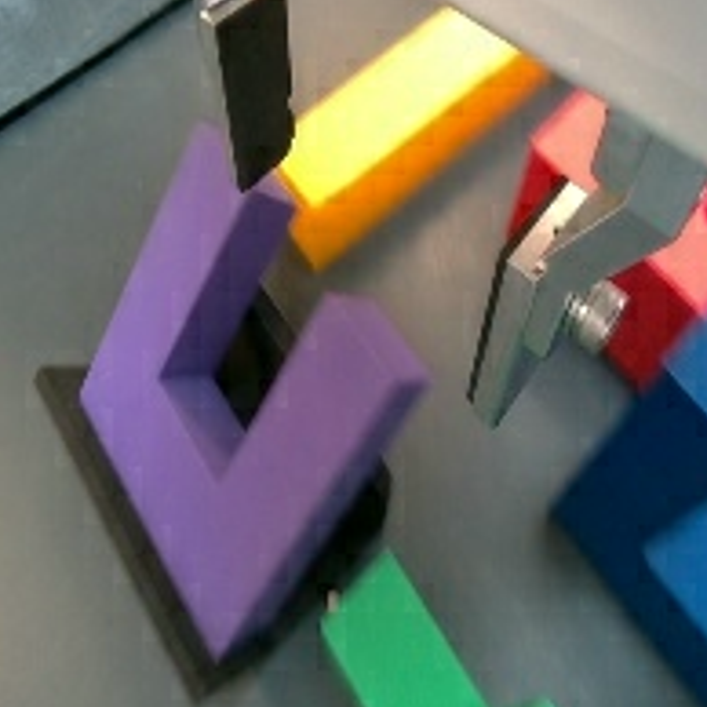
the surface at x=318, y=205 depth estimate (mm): 257
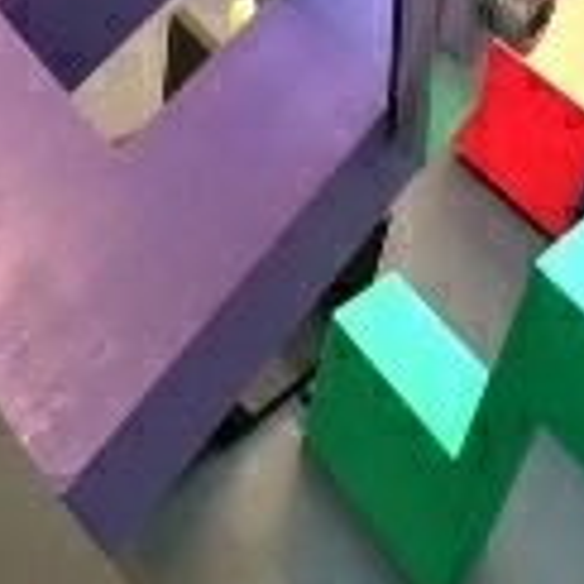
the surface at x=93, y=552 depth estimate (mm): 222
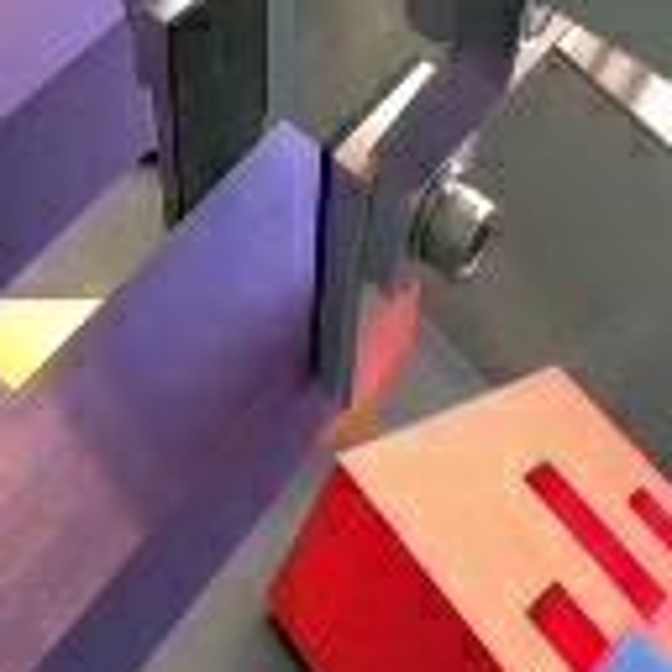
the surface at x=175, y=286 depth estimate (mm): 191
